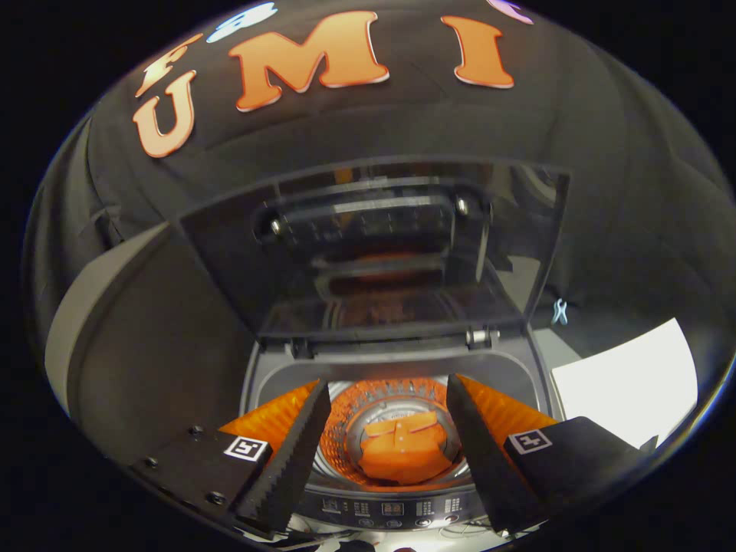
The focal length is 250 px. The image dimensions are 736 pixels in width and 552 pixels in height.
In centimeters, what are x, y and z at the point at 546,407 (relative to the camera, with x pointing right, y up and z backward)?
(20.0, -17.3, -18.4)

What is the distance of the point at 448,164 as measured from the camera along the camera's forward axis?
17.2 cm

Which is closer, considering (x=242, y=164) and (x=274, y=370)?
(x=274, y=370)

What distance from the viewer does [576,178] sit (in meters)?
0.52

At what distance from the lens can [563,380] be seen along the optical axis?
0.30m

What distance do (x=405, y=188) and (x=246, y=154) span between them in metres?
0.56

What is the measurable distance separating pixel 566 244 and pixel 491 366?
791 mm

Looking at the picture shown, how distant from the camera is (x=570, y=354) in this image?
2.930 feet

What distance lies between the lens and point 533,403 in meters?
0.20

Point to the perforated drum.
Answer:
[346,429]

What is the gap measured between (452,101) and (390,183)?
500 millimetres

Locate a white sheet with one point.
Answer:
[624, 383]

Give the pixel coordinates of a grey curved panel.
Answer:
(94,307)

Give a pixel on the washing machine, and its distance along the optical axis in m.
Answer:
[394, 359], 0.305 m

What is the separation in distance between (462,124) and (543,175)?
454 millimetres

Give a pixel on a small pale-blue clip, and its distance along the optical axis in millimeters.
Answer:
(560, 310), 976 millimeters

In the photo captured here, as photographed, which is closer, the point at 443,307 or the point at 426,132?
the point at 443,307

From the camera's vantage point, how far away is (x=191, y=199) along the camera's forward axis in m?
0.59

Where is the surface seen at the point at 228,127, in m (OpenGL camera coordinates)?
(-0.379, 0.446, -0.446)

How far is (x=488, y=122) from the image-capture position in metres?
0.45

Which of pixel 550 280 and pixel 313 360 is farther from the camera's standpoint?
pixel 550 280

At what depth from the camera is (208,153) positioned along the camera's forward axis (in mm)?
493

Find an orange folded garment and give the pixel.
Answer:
(403, 452)
